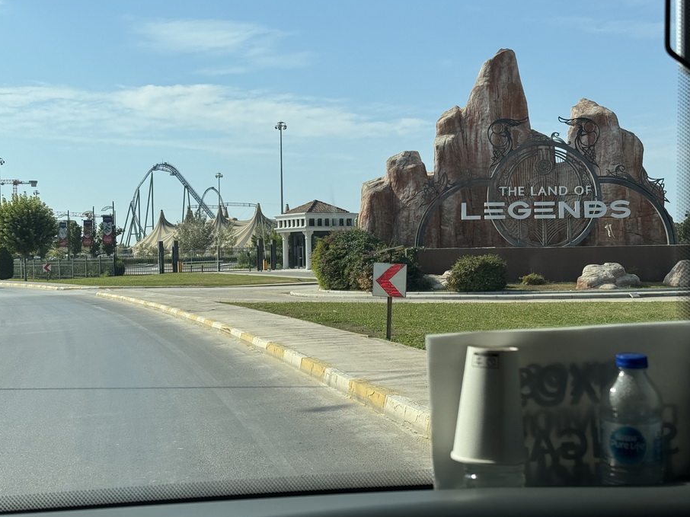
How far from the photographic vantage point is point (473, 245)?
1708 inches

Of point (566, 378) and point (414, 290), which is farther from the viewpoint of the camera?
point (414, 290)

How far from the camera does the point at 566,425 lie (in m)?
2.75

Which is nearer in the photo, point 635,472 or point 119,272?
point 635,472

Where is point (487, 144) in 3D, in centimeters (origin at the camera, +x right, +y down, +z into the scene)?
(825, -660, 4445)

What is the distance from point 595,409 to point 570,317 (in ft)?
51.3

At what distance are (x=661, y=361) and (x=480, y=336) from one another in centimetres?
68

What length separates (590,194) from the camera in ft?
111

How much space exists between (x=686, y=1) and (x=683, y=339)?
1224 millimetres

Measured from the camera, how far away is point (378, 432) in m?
6.99

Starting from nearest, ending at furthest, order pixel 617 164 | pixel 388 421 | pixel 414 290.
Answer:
pixel 388 421 < pixel 414 290 < pixel 617 164

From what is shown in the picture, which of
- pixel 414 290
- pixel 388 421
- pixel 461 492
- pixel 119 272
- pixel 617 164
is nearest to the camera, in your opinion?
pixel 461 492

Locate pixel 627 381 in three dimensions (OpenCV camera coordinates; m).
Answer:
(0.96, 0.42, 2.62)

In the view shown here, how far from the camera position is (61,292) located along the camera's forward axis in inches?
1559

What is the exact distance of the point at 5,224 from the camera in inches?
2721

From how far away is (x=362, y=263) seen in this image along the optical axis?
30.8 metres

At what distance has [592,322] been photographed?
1639 cm

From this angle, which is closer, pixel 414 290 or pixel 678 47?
pixel 678 47

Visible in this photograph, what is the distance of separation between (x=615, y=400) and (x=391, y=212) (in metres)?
40.5

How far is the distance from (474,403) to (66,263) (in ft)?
214

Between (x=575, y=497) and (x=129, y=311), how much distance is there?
73.2 feet

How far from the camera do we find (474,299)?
25.9 meters

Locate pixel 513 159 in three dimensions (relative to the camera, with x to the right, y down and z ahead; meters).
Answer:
(7.40, -4.34, 33.73)
